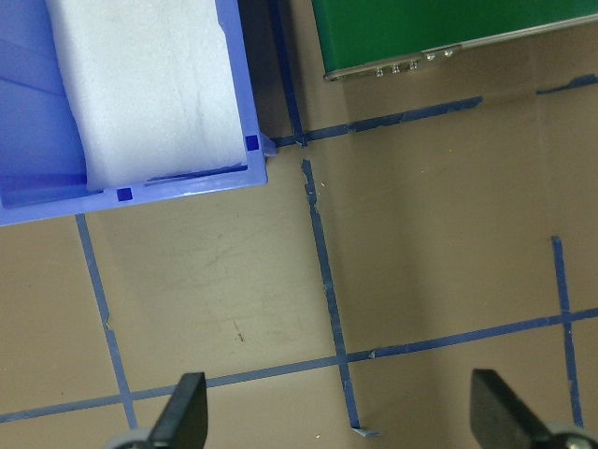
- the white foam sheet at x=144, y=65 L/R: Left.
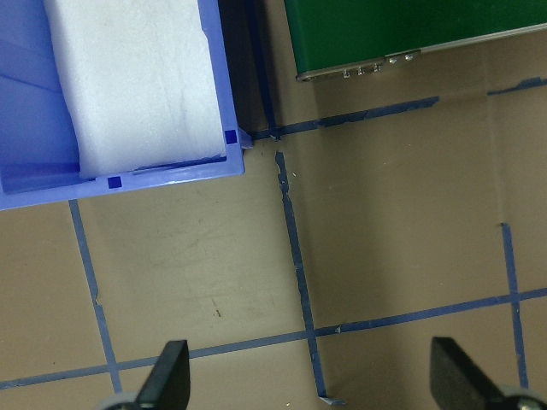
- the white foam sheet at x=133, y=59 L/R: Left.
